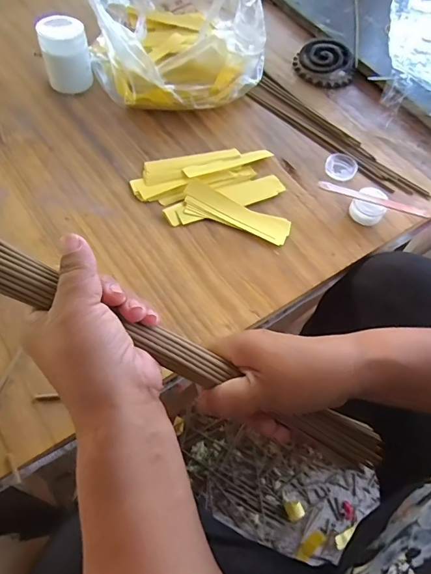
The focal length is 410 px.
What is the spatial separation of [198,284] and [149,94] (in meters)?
0.249

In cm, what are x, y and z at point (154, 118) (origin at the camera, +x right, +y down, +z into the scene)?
(-7.7, -21.3, 51.7)

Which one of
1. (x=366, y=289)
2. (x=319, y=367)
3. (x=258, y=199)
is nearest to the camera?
(x=319, y=367)

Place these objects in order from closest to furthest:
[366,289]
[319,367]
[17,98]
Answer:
[319,367], [366,289], [17,98]

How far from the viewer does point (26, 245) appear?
408 mm

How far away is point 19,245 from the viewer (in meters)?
0.407

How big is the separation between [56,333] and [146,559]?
125 millimetres

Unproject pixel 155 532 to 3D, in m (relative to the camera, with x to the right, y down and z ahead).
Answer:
(-0.032, 0.131, 0.218)

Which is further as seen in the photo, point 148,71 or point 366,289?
point 148,71

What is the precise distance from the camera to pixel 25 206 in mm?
428

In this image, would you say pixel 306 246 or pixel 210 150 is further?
pixel 210 150

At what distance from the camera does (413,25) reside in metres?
0.579

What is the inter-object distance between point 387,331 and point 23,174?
401 millimetres

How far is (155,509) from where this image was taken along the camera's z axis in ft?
0.730

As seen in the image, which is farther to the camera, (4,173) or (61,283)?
(4,173)

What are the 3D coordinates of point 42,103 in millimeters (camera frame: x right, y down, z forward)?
(-217, -231, 515)

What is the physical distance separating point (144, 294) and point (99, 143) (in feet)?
0.697

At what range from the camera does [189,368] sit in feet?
0.879

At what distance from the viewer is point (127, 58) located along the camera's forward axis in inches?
19.05

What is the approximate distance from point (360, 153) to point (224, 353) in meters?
0.355

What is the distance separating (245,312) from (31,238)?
226 millimetres

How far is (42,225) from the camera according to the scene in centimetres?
42.0

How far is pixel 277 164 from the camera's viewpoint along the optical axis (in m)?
0.492
